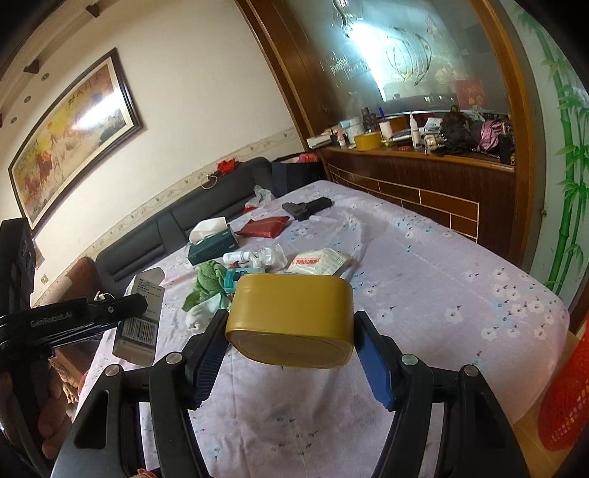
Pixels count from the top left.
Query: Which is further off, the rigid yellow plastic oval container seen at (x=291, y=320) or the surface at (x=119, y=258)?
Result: Probably the surface at (x=119, y=258).
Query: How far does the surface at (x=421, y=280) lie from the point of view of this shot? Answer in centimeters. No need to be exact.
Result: Roughly 29cm from the viewpoint.
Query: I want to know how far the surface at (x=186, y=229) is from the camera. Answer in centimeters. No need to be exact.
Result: 153cm or so.
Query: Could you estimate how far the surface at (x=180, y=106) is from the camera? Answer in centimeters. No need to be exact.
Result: Roughly 142cm from the viewpoint.
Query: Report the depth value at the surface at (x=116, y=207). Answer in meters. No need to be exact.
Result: Maybe 1.53m.
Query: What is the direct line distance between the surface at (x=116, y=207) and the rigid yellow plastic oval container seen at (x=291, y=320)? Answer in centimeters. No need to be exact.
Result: That's roughly 215cm.
